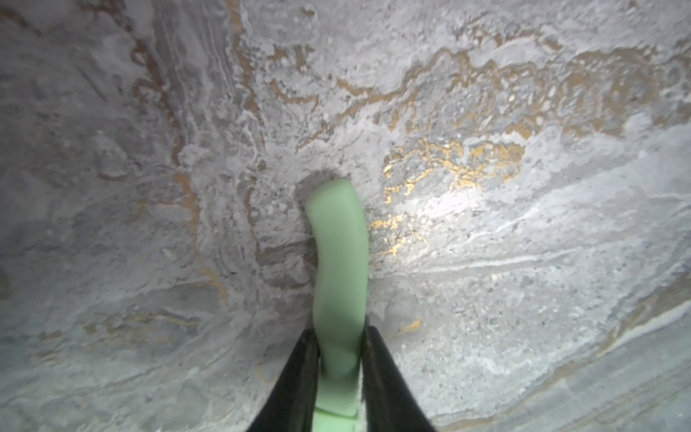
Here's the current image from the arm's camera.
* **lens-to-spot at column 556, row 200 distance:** 0.078 meters.
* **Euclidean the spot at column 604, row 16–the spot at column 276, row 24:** 0.088 meters.
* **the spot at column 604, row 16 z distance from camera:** 0.065 meters.
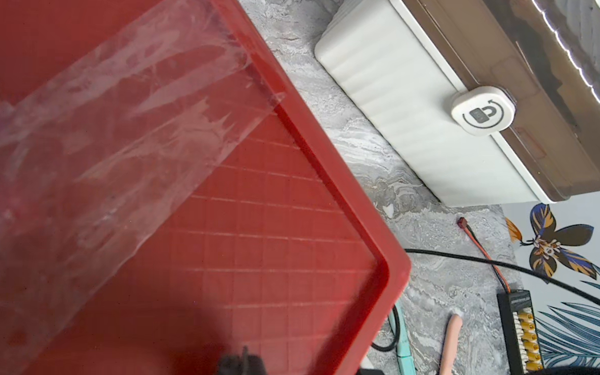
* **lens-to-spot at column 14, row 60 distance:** 0.071 meters.
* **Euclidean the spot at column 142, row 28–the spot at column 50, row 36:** 0.024 meters.
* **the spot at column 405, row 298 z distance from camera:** 0.474 meters.
